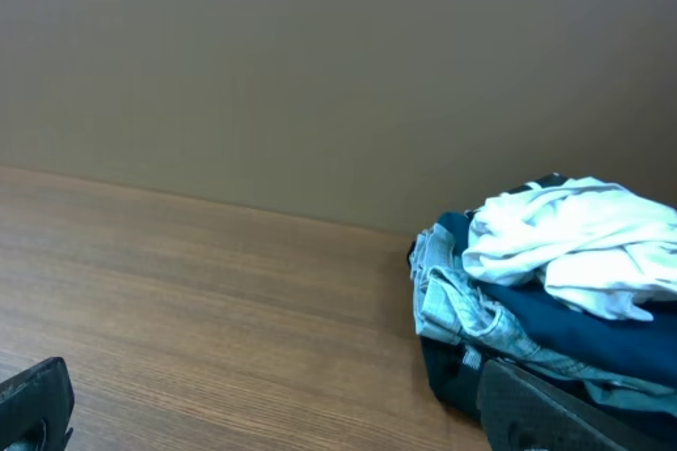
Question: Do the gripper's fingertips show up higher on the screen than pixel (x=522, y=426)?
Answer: yes

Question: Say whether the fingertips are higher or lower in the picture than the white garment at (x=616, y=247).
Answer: lower

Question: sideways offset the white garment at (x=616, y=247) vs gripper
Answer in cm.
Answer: right: 26.0

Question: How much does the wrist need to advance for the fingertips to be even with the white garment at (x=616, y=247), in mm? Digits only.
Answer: 224

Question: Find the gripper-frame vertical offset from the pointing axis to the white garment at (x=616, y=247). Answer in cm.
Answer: down: 8.3

